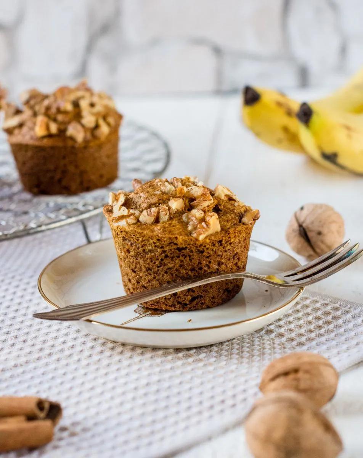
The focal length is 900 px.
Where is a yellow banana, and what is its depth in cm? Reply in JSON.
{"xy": [272, 117], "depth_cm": 67.9}
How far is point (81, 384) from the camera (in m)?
0.386
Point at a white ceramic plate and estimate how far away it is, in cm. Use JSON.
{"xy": [168, 327], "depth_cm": 41.4}
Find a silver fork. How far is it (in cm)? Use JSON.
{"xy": [278, 281], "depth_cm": 43.2}
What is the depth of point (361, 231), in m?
0.545
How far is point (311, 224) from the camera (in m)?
0.489
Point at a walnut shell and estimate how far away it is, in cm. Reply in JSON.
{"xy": [301, 376], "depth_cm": 36.2}
